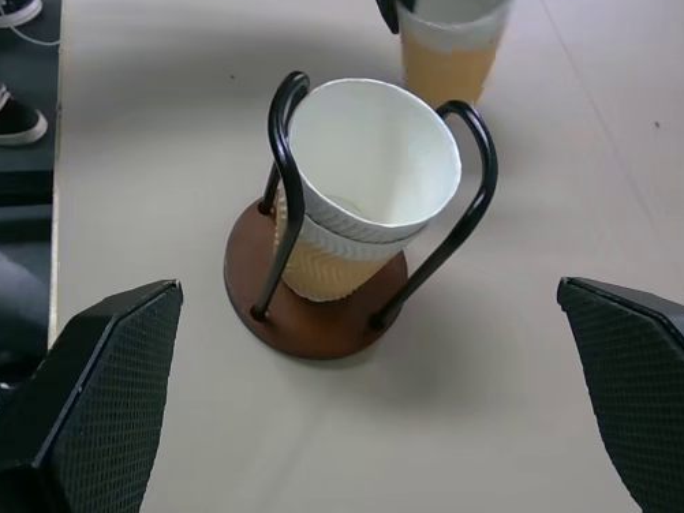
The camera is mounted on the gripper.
Find the distance between the surface at (x=227, y=118) and the camera.
Answer: 343 mm.
Find the distance between the surface at (x=149, y=25) and the camera.
Answer: 362 mm.
Find the distance between the surface at (x=662, y=455) and the camera.
Answer: 77 mm.
Find the distance between the surface at (x=253, y=296) and the camera.
Answer: 286 mm.
